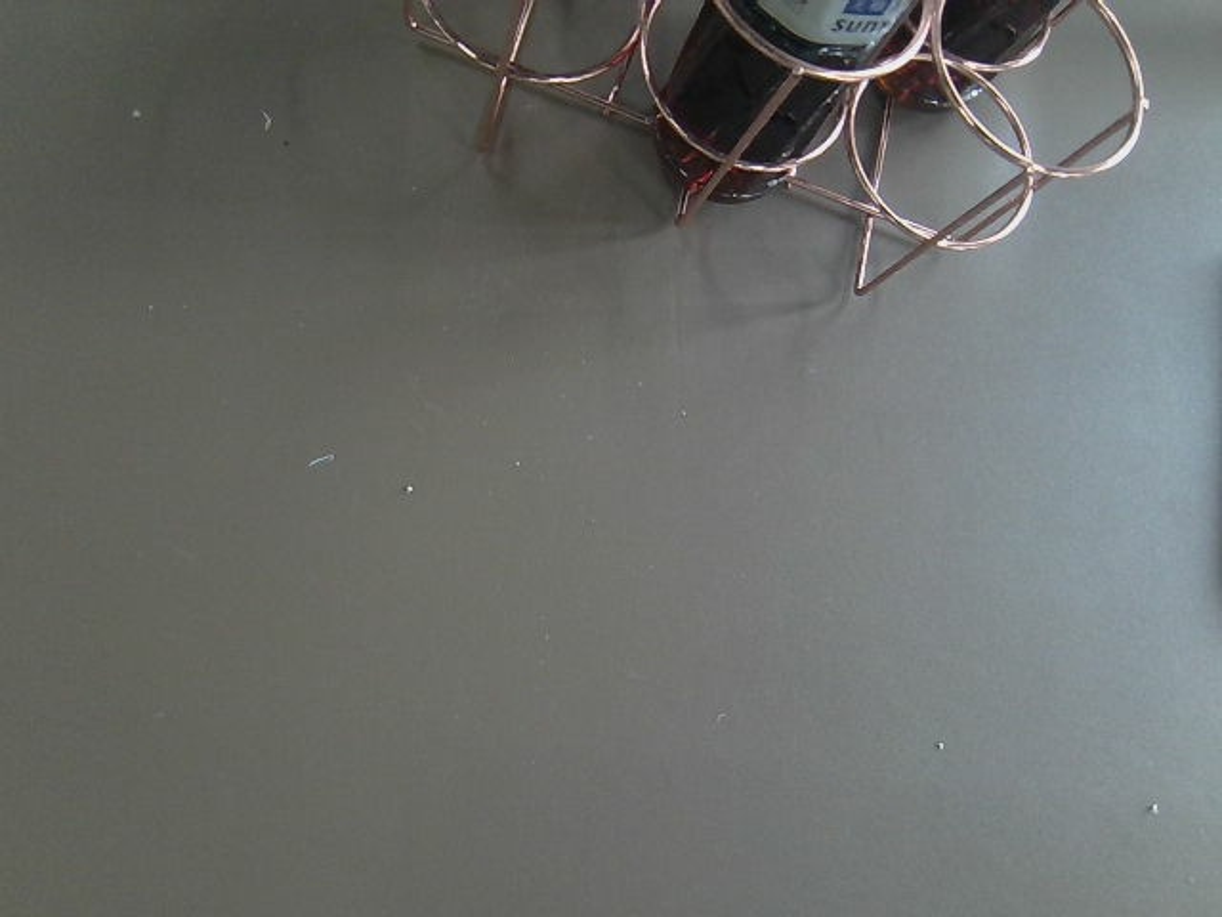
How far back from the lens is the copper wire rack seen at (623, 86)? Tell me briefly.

That's 39.6cm.

